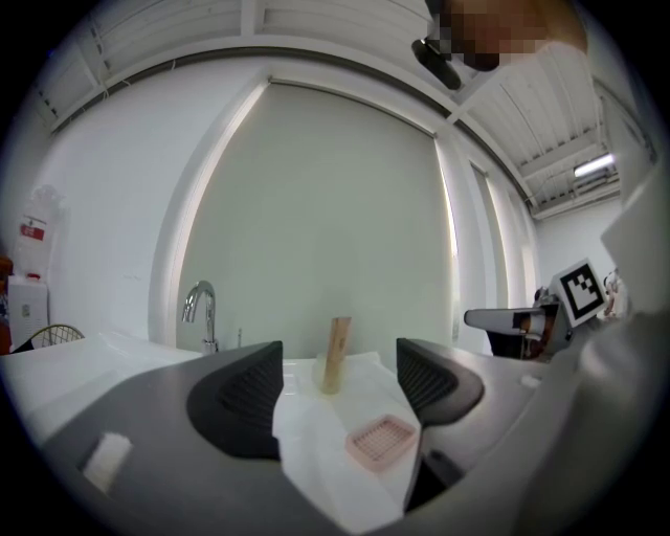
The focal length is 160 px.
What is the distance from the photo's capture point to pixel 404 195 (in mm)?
874

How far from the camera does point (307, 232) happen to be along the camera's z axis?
651 millimetres

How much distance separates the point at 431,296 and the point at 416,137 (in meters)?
1.36

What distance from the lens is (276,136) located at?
685 millimetres

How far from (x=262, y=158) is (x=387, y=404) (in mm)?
1051

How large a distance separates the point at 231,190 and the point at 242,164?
151 mm

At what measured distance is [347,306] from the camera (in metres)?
0.65

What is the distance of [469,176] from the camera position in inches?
37.69

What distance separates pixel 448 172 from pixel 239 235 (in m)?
1.60

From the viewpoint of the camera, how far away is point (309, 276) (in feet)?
2.04

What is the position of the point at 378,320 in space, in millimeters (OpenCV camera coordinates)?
(189, 246, 681)

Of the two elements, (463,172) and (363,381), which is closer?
(363,381)

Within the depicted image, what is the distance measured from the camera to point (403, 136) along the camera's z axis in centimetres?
102.5

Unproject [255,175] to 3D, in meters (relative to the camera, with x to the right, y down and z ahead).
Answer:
(-0.370, -0.420, 0.621)

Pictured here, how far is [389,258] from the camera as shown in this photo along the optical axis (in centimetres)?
75.6

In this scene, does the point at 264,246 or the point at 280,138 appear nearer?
the point at 264,246
